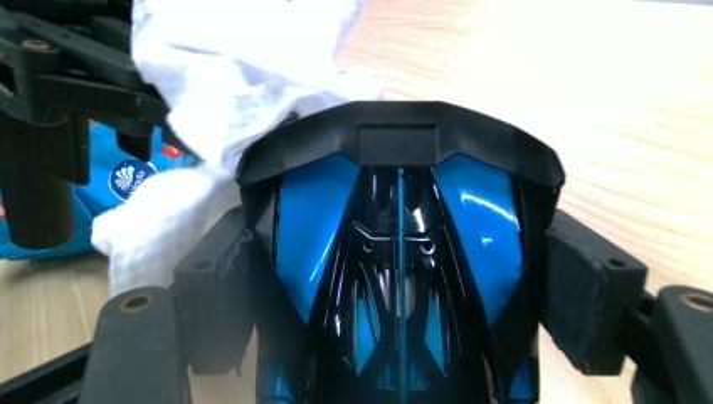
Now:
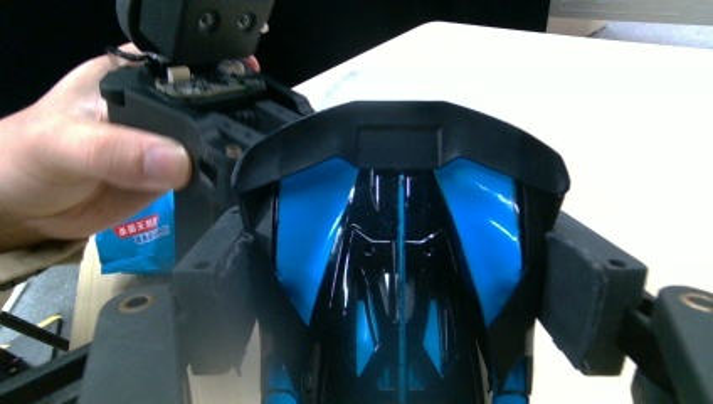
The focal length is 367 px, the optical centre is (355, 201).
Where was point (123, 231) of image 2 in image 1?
[2, 210]
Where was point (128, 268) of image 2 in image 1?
[14, 253]
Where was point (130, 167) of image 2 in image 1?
out of view
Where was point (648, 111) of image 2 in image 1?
[559, 56]
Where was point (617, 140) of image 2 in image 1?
[531, 84]
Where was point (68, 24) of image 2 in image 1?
out of view
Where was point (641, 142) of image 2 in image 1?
[552, 84]
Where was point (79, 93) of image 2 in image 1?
out of view
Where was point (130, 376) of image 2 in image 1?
on the gripper
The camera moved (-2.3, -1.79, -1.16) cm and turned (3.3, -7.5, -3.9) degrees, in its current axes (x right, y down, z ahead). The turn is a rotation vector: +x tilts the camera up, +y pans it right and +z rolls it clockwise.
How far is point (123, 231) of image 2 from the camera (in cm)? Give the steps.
Match in image 1: (2, 210)
Lens distortion: small
With the camera's turn undone = (2, 210) rotated by (-3.3, 7.5, 3.9) degrees = (84, 209)
Shift in x = 84 - 123 = -39 px
Pixels from centre = 84 - 355 = -271 px
Depth = (focal length * move right - pixels from centre * move ahead) / shift = (367 * (-2.3) - (-271) * (-1.16)) / (-39) = (-844.1 - 314.36) / (-39) = -1158.46 / (-39) = 29.7 cm
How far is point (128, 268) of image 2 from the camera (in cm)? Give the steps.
Match in image 1: (14, 253)
Lens distortion: small
With the camera's turn undone = (14, 253) rotated by (-3.3, 7.5, 3.9) degrees = (89, 249)
Shift in x = 89 - 128 = -39 px
Pixels from centre = 89 - 355 = -266 px
Depth = (focal length * move right - pixels from centre * move ahead) / shift = (367 * (-2.3) - (-266) * (-1.16)) / (-39) = (-844.1 - 308.56) / (-39) = -1152.66 / (-39) = 29.6 cm
